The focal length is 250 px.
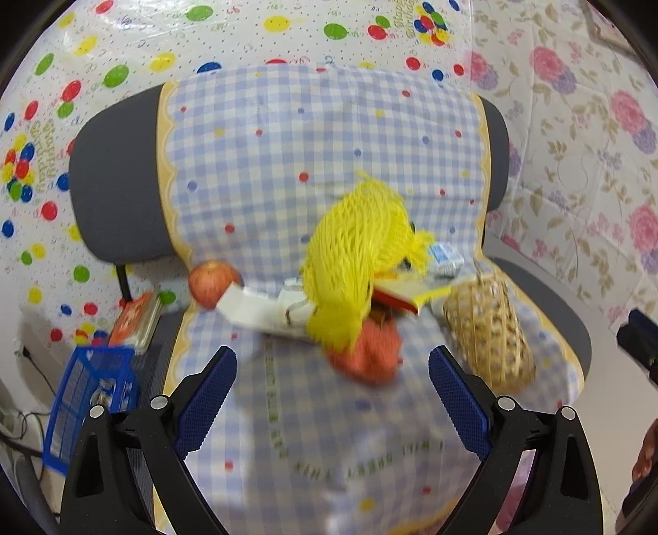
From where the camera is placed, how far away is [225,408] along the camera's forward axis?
8.89 inches

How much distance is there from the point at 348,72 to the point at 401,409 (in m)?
0.463

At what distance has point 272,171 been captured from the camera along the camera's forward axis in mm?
316

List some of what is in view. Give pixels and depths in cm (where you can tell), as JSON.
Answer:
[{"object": "blue checked cloth", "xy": [312, 428], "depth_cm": 20.8}, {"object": "apple", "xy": [211, 283], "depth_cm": 33.7}, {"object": "blue plastic basket", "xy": [86, 403]}, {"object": "woven bamboo basket", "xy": [489, 333], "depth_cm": 22.4}, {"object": "yellow foam net", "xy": [357, 255]}, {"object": "flat orange box", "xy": [136, 317], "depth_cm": 28.9}]

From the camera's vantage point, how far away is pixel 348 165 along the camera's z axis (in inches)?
13.69

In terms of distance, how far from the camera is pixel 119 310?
450 mm

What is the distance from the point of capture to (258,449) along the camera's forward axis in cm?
19.1

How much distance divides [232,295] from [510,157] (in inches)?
30.20

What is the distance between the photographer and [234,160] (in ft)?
0.975

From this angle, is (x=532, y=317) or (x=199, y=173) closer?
(x=199, y=173)

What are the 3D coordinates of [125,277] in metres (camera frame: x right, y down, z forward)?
(-0.354, -0.004, 0.331)

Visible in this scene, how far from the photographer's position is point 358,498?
0.497 feet

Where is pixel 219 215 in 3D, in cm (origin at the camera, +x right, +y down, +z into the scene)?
(-15.9, -9.2, 32.7)

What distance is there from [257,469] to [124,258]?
1.182 ft

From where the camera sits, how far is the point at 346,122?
32.0cm

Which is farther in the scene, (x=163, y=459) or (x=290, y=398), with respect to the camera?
(x=290, y=398)

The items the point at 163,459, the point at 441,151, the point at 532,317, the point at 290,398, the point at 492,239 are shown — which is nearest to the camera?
the point at 163,459

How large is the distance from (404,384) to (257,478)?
0.173 m
